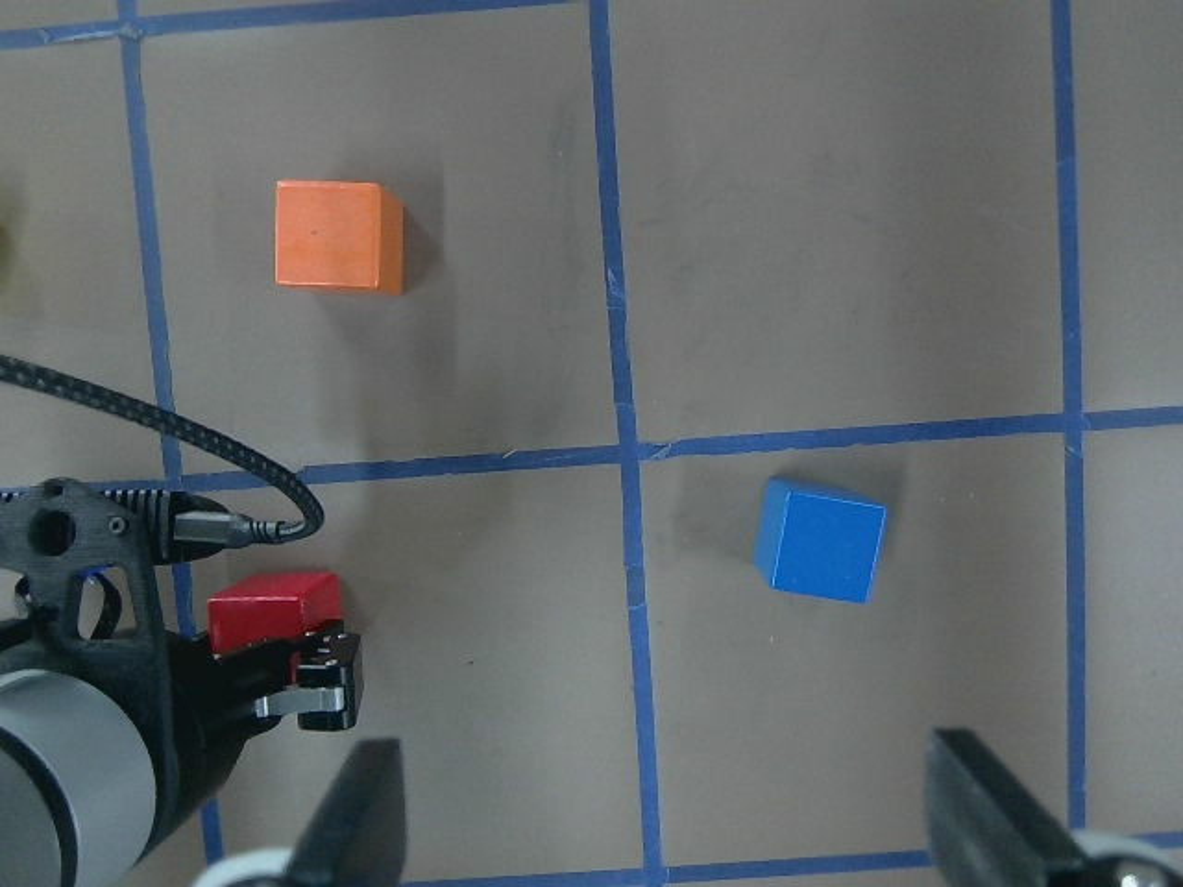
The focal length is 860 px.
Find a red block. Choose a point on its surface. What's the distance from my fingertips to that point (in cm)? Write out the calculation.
Where the fingertips would meet: at (658, 753), depth ≈ 16.0 cm
Red block: at (272, 605), depth ≈ 41.8 cm
Forward = object depth - fingertip depth = 41.8 - 16.0 = 25.8 cm
Right of the fingertips ≈ -16.9 cm
Down from the fingertips ≈ 2.1 cm
Total distance = √(forward² + right² + down²) = √(25.8² + (-16.9)² + 2.1²) = 30.9 cm
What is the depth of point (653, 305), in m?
0.452
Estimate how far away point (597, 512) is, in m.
0.462
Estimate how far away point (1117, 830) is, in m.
0.476
